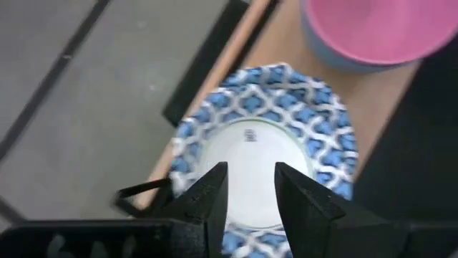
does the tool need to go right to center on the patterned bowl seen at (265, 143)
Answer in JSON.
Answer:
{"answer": true}
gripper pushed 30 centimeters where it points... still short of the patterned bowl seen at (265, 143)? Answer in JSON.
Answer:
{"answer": false}
